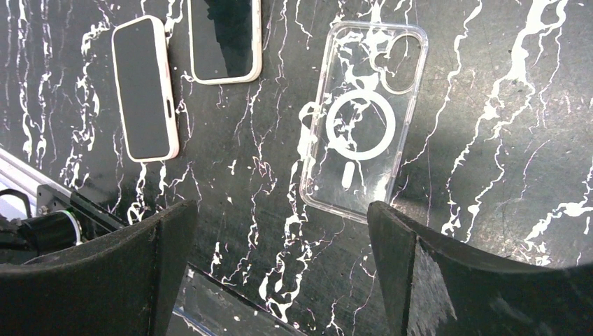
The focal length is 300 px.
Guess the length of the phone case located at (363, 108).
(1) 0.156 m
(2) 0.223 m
1
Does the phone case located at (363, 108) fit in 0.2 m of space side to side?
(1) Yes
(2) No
1
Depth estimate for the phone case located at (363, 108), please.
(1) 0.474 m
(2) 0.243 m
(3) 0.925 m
2
